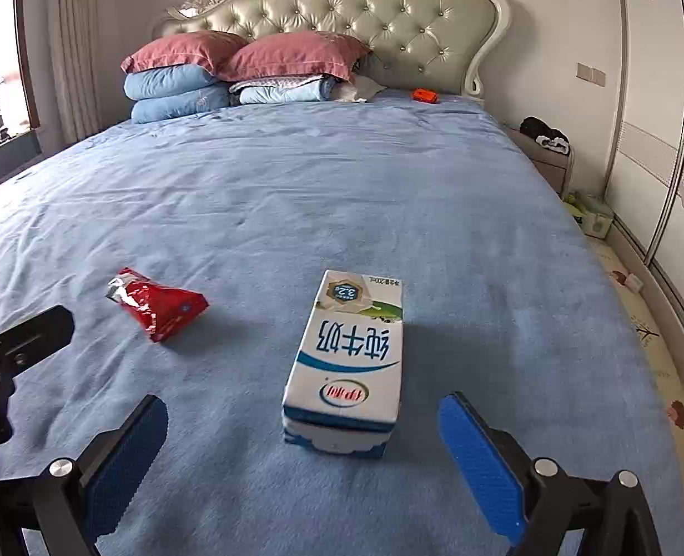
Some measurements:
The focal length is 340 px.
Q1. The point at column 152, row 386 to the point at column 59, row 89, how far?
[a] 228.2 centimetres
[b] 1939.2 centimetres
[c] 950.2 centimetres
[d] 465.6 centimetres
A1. a

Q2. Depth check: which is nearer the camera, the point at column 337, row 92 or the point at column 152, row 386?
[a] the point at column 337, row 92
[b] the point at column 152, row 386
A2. b

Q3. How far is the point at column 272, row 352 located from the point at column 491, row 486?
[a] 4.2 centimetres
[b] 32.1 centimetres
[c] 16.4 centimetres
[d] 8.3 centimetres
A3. c

